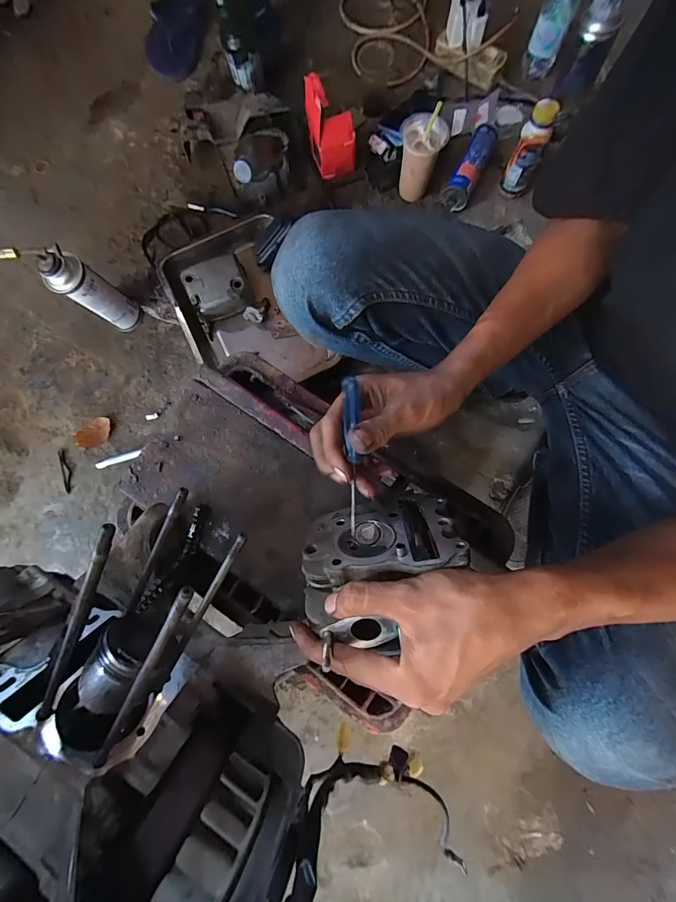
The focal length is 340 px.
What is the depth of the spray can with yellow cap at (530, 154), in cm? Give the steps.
Edge pixels: (551, 98), (510, 197)
True size ~ 20.1 cm
Size in pixels = sqrt((551 - 510)**2 + (197 - 98)**2) = 107 px
Distance from the camera = focal length * true size / size in pixels = 340 * 20.1 / 107 = 63.9 cm
